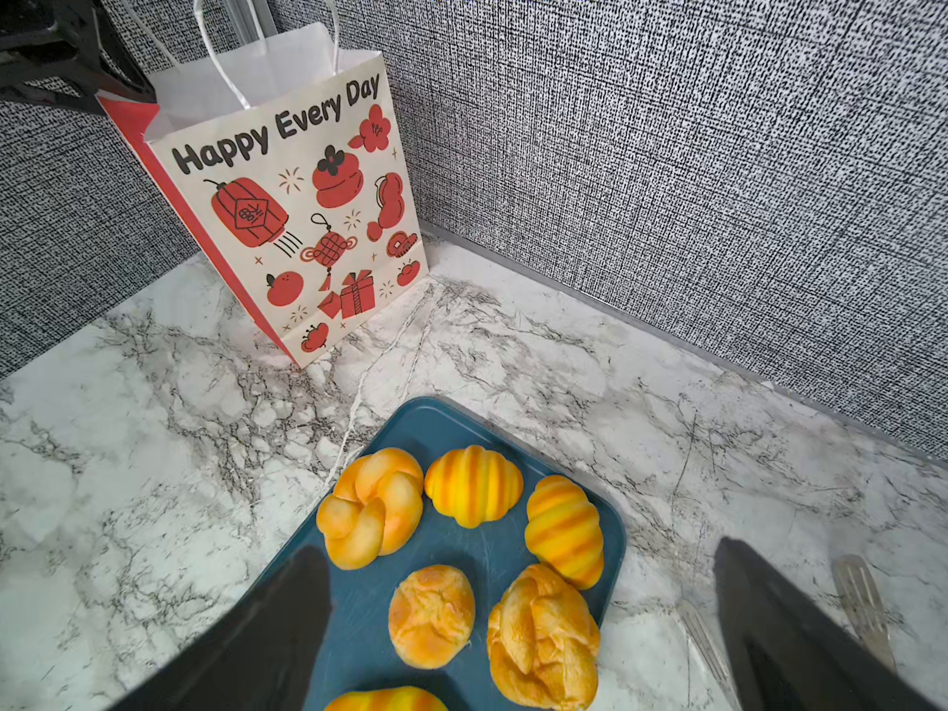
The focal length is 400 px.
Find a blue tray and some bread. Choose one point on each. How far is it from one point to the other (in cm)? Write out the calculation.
Blue tray: pixel (431, 428), depth ~ 44.0 cm
Bread: pixel (541, 623), depth ~ 30.1 cm
Offset in the image plane ~ 16.1 cm
Depth offset = 44.0 - 30.1 = 13.9 cm
Distance = sqrt(offset in the image plane**2 + depth offset**2) = sqrt(16.1**2 + 13.9**2) = 21.3 cm
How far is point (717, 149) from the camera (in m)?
0.40
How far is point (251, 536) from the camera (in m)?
0.38
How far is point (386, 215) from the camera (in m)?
0.47
